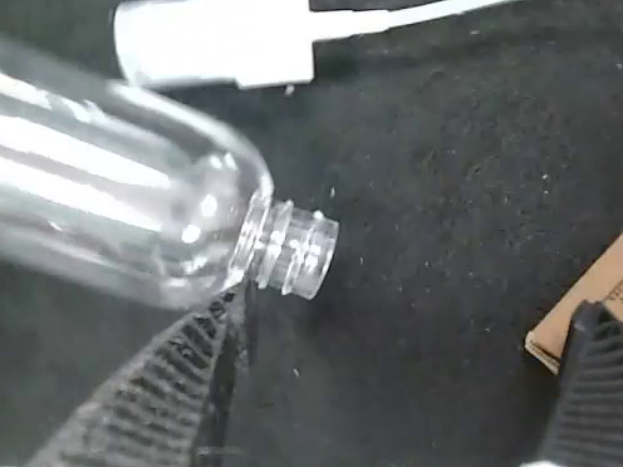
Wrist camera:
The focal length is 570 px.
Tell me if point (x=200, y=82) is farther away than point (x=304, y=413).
no
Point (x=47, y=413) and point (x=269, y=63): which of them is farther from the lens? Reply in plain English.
Point (x=47, y=413), by depth.
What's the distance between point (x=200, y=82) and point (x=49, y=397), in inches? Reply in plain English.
About 3.5 inches, straight-line.
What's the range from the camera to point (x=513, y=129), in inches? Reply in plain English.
Maybe 5.5 inches.
